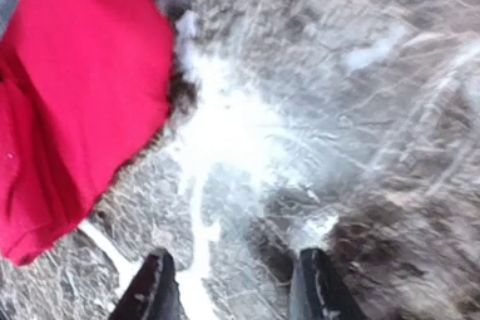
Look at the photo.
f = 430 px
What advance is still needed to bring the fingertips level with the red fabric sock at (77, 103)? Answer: The red fabric sock at (77, 103) lies ahead of the gripper tips, along the gripper axis, by 5.6 centimetres.
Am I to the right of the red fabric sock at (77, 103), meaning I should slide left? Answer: yes
